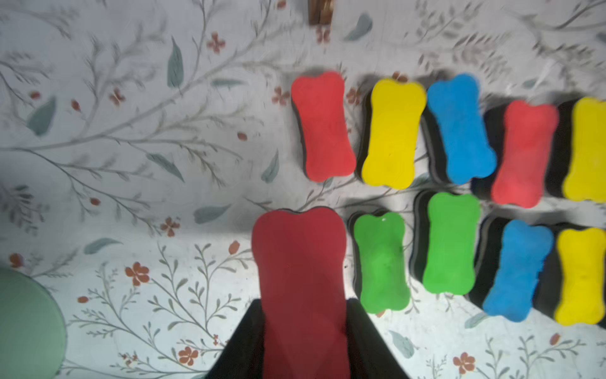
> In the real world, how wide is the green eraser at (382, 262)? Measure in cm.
around 3.3 centimeters
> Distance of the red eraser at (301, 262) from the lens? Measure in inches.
around 3.2 inches
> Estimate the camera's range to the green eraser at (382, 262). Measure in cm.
around 16.0 centimeters
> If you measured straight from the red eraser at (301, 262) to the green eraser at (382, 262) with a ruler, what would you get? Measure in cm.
around 10.2 centimeters
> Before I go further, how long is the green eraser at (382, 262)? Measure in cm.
around 6.8 centimeters
